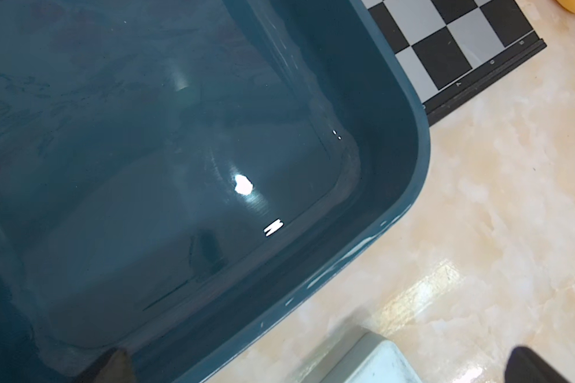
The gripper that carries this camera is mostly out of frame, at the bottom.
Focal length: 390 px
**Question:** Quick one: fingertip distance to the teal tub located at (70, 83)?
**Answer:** About 22.4cm

